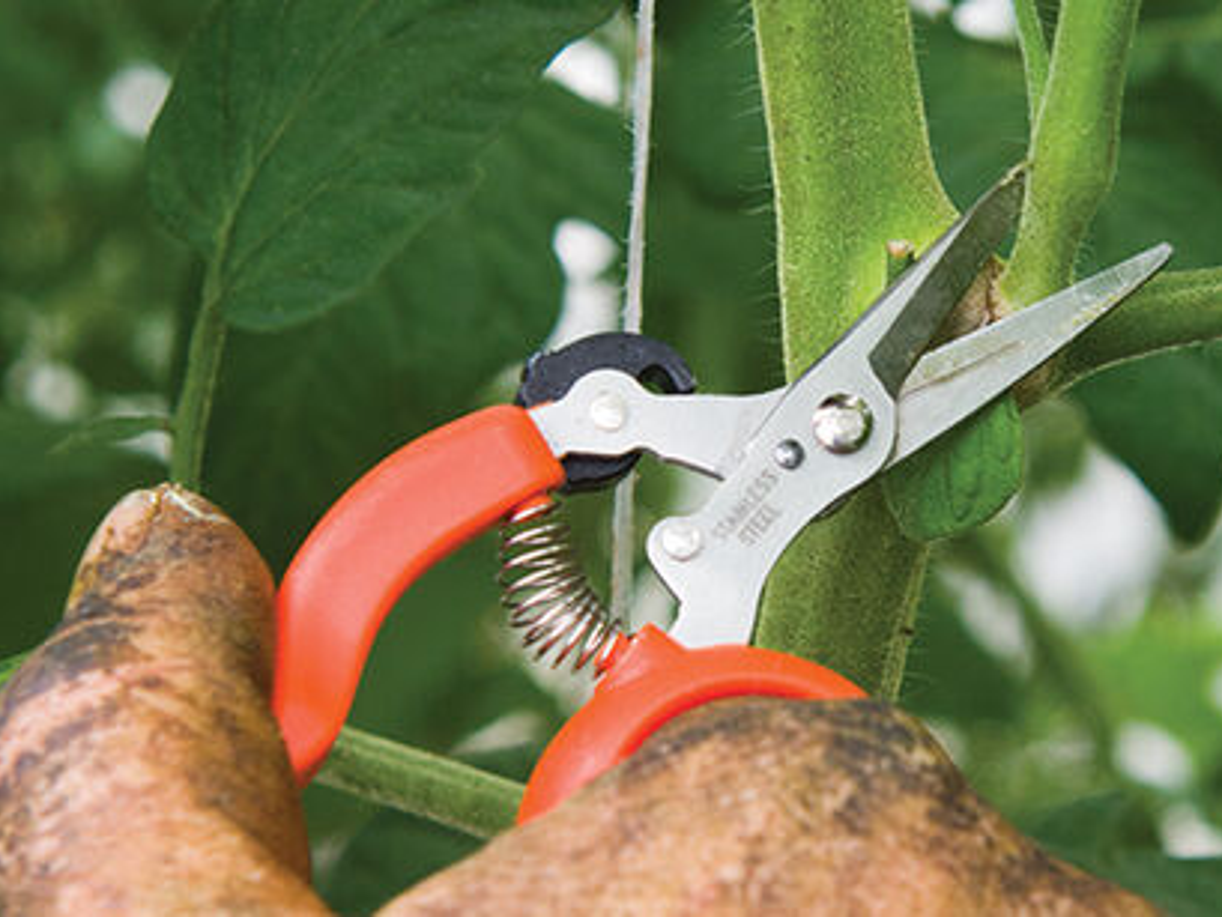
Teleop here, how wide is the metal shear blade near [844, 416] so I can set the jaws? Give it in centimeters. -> 1.6 centimeters
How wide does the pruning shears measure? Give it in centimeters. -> 5.1 centimeters
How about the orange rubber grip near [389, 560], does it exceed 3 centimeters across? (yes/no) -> no
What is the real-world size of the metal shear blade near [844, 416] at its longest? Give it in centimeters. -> 7.8 centimeters
